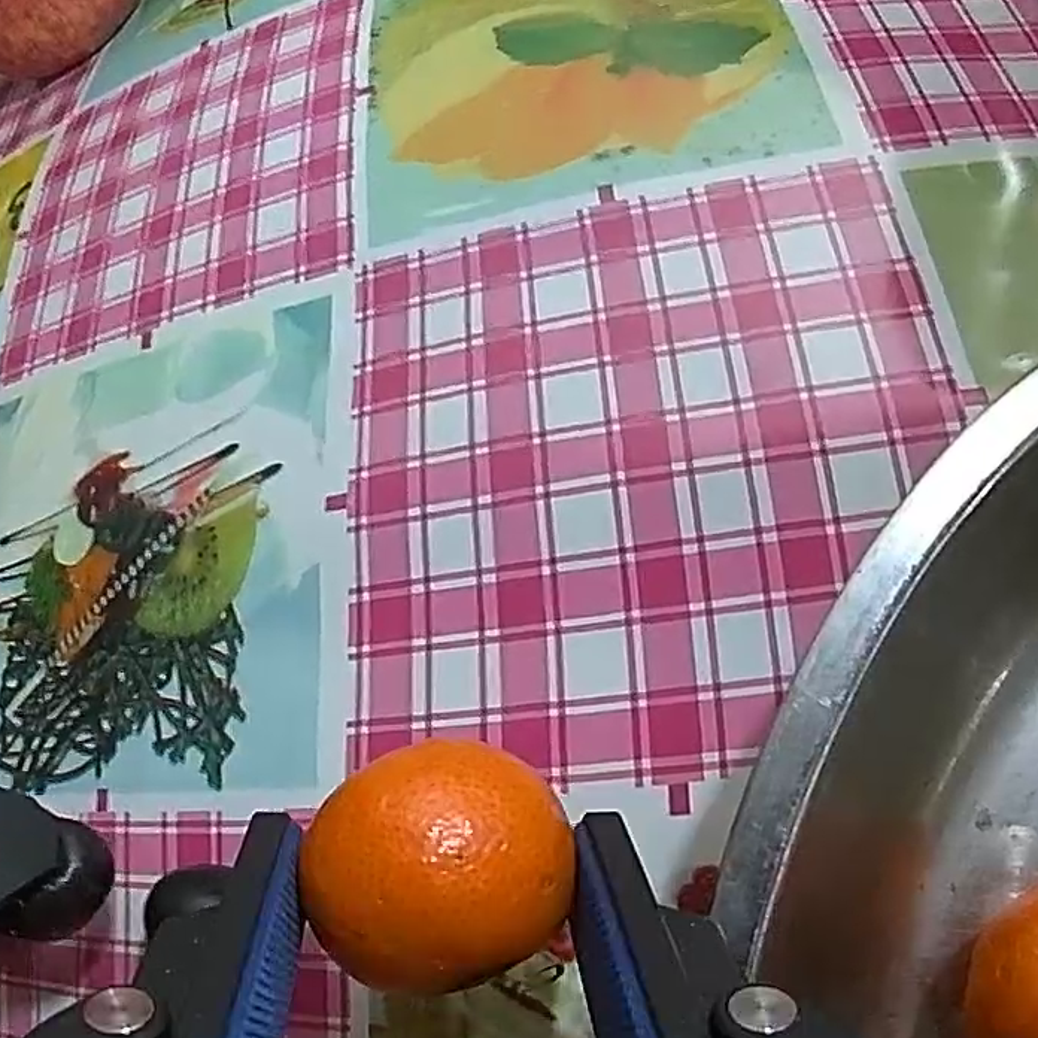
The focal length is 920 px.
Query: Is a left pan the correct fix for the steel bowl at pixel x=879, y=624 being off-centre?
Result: no
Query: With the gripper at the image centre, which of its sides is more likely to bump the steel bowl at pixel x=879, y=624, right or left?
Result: right
